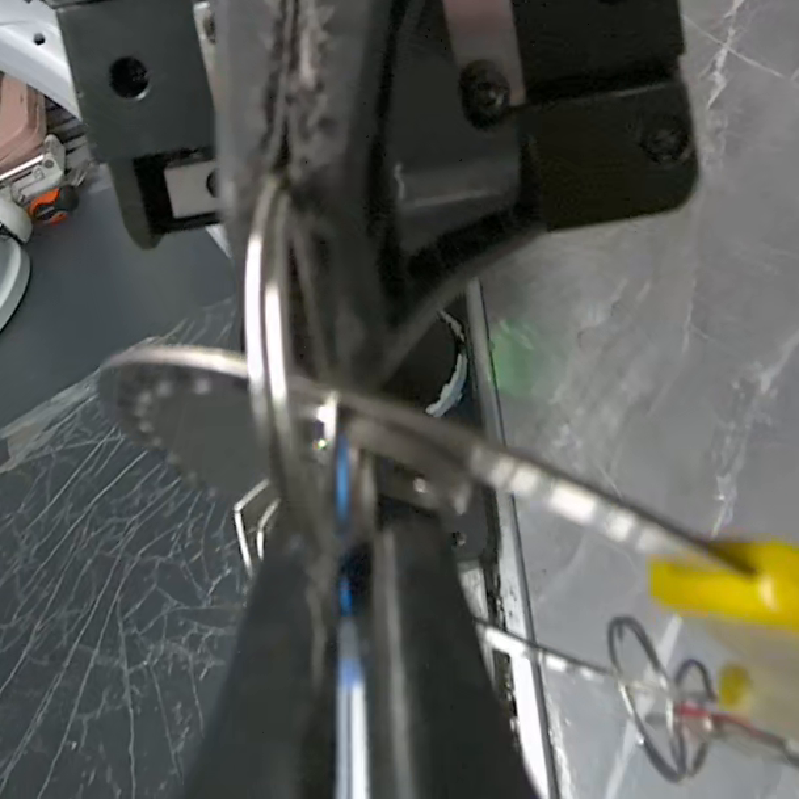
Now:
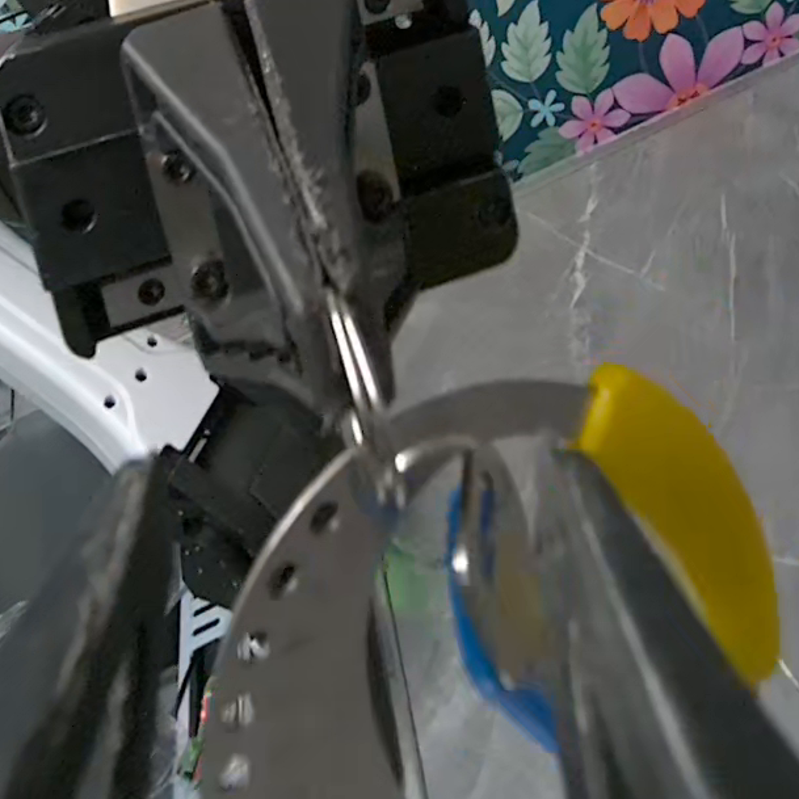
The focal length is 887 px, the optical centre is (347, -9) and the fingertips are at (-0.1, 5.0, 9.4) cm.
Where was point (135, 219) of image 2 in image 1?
[192, 91]
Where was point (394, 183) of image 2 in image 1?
[516, 79]
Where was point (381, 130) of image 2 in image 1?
[500, 7]
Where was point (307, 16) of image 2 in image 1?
out of view
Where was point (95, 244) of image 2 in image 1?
[146, 116]
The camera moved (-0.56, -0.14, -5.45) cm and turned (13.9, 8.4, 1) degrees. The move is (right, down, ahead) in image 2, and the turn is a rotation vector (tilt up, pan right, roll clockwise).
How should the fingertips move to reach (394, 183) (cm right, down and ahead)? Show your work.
Match in image 1: (516, 79)
Lens distortion: small, but non-square pixels can throw off triangulation
Depth by eye: about 18.7 cm
Right of the camera: about 1.0 cm
Down from the camera: about 3.8 cm
From the fingertips = (right, down, depth) - fingertips = (1.0, 3.8, 18.7) - (-0.1, 5.0, 9.4) = (1.1, -1.2, 9.3) cm
Between the fingers? no
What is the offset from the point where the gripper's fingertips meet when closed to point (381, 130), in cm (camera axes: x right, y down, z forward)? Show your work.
Match in image 1: (500, 7)
Lens distortion: small, but non-square pixels can throw off triangulation
Depth by eye: about 18.9 cm
Right of the camera: about 0.7 cm
Down from the camera: about 2.8 cm
From the fingertips = (right, down, depth) - fingertips = (0.7, 2.8, 18.9) - (-0.1, 5.0, 9.4) = (0.8, -2.2, 9.5) cm
Between the fingers? no
